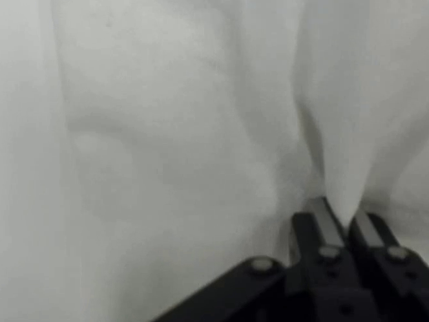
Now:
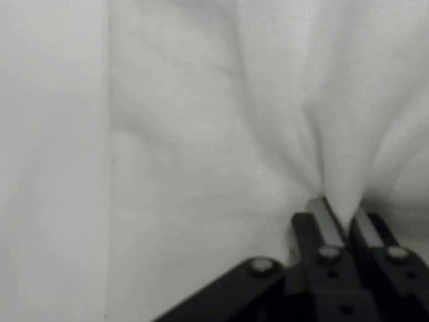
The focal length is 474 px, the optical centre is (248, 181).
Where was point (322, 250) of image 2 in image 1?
on the gripper
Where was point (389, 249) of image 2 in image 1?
on the gripper
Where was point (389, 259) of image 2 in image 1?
on the gripper
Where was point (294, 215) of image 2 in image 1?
moved
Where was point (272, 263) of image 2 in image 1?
on the gripper
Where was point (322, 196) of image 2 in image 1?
moved
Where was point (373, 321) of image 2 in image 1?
on the gripper
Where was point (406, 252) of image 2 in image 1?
on the gripper
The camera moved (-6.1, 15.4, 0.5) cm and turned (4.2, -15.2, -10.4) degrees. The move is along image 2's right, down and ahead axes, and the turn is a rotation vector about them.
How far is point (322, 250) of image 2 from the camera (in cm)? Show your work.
In image 1: it moves with the camera, so can't triangulate
Estimated depth: about 13.2 cm
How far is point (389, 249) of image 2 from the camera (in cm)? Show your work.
In image 1: it moves with the camera, so can't triangulate
Estimated depth: about 13.4 cm
